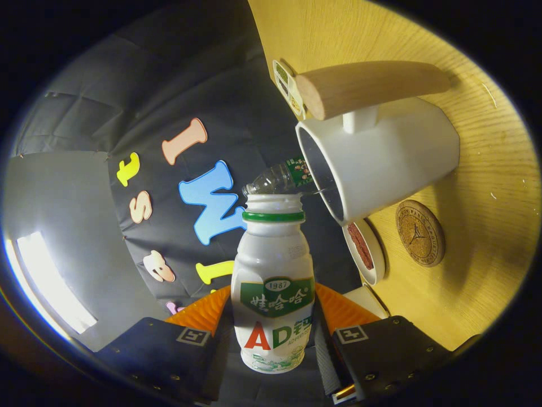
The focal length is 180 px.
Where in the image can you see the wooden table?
[479, 186]

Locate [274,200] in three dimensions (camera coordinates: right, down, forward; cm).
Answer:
(0.2, -0.2, 10.7)

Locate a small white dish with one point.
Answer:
[365, 249]

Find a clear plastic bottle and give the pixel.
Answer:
[276,178]

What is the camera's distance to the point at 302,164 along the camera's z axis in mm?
352

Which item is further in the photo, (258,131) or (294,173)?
(258,131)

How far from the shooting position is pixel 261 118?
733mm

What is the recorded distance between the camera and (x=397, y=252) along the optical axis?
0.833ft

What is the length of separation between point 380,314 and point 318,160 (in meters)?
0.455

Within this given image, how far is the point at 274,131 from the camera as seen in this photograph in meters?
0.728

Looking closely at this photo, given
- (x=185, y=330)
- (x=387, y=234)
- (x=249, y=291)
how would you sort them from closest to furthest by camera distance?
(x=185, y=330) < (x=249, y=291) < (x=387, y=234)

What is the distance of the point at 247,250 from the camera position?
106mm

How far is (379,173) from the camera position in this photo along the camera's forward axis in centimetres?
8.4

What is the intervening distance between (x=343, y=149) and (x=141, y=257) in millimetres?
1238

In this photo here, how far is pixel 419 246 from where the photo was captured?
17.6 cm

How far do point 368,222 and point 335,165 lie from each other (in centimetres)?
32.9

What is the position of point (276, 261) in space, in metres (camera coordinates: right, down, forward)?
(0.003, 0.037, 0.100)

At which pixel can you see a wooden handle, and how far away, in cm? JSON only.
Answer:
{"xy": [370, 87], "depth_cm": 4.6}

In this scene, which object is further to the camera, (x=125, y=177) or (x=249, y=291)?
(x=125, y=177)

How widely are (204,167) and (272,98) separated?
0.479 metres

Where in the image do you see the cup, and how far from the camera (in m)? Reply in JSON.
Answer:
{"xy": [377, 160], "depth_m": 0.082}

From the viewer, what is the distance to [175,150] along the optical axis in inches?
31.95

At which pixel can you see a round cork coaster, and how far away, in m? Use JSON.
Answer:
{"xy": [420, 233], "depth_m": 0.166}
